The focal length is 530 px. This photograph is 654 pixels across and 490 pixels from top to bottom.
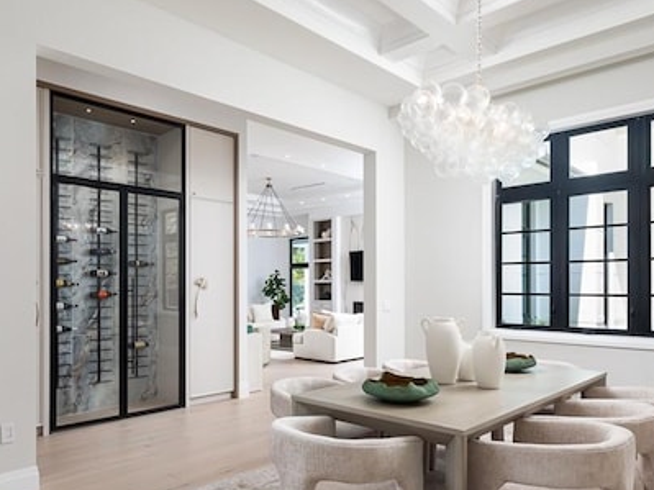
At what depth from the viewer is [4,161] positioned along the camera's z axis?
288cm

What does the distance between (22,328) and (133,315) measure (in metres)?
2.03

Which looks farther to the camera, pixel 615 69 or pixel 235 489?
pixel 615 69

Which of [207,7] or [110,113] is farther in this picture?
[110,113]

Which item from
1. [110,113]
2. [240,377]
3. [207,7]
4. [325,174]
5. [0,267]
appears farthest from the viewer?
[325,174]

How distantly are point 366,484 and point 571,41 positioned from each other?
3.97 m

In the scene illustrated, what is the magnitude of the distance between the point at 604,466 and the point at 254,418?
337 centimetres

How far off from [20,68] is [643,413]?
3.63 metres

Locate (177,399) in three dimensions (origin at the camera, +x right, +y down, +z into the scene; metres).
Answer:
(-1.50, 1.55, 5.07)

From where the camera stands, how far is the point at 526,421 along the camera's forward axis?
227cm

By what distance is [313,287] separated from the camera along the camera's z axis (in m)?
12.3

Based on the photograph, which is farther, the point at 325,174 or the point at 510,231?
the point at 325,174

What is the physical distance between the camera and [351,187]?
10541 millimetres

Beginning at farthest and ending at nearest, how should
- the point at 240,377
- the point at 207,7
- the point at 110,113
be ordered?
the point at 240,377, the point at 110,113, the point at 207,7

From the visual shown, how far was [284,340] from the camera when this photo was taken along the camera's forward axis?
34.5 ft

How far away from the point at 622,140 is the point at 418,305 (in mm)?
2352

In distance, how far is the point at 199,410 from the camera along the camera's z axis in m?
4.96

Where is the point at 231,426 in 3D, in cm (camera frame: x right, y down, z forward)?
(-83, 158, 439)

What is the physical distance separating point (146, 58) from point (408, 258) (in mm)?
3410

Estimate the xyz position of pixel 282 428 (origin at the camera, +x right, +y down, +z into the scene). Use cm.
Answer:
(-17, 71, 198)

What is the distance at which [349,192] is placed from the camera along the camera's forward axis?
35.9 feet

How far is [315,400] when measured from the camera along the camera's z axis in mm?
2427

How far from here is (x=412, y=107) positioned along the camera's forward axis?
3329 millimetres
